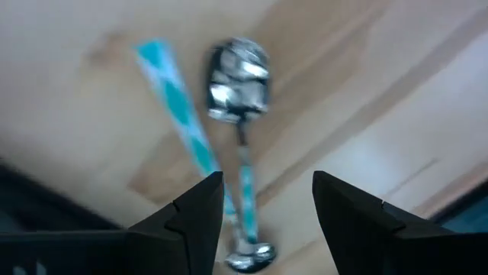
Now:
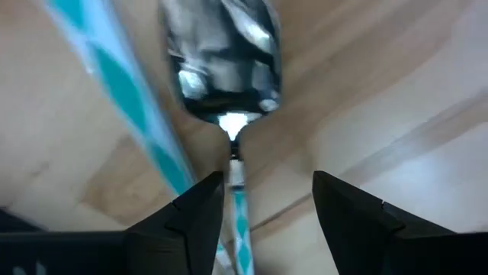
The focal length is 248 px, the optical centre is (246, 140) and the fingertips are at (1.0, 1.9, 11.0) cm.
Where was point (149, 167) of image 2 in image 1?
[184, 155]
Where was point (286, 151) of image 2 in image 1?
[275, 137]
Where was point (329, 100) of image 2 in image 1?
[297, 103]
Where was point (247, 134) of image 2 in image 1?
[250, 127]
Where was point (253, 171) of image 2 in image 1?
[255, 152]
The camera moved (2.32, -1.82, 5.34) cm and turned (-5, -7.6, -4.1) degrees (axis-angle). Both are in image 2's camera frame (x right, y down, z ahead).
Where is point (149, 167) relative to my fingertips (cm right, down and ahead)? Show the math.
Same point in image 1: (184, 155)
Lens distortion: small
Without the rotation = (184, 155) rotated by (5, 7.6, 4.1) degrees = (218, 130)
Disparity in x = 218 - 149 = 69 px
Pixels from centre = 218 - 246 = -28 px
Depth = (focal length * move right - pixels from centre * move ahead) / disparity = (248 * 2.32 - (-28) * 5.34) / 69 = (575.36 - (-149.52)) / 69 = 724.88 / 69 = 10.5 cm
Right of the camera = (x - centre x) * depth / focal length = (149 - 246) * 10.5 / 248 = -4.1 cm
Down from the camera = (y - centre y) * depth / focal length = (167 - 140) * 10.5 / 248 = 1.1 cm
Offset = (right, down, depth) - fingertips = (-4.1, 1.1, 10.5) - (1.0, 1.9, 11.0) = (-5.1, -0.8, -0.5) cm
Between the fingers? no
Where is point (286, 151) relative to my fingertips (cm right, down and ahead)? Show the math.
Same point in image 1: (275, 137)
Lens distortion: small
Without the rotation = (275, 137) rotated by (5, 7.6, 4.1) degrees = (310, 118)
Disparity in y = 118 - 151 = -33 px
Pixels from centre = 118 - 140 = -22 px
Depth = (focal length * move down - pixels from centre * move ahead) / disparity = (248 * (-1.82) - (-22) * 5.34) / (-33) = (-451.36 - (-117.48)) / (-33) = -333.88 / (-33) = 10.1 cm
Right of the camera = (x - centre x) * depth / focal length = (286 - 246) * 10.1 / 248 = 1.6 cm
Down from the camera = (y - centre y) * depth / focal length = (151 - 140) * 10.1 / 248 = 0.4 cm
Offset = (right, down, depth) - fingertips = (1.6, 0.4, 10.1) - (1.0, 1.9, 11.0) = (0.6, -1.5, -0.9) cm
Between the fingers? maybe
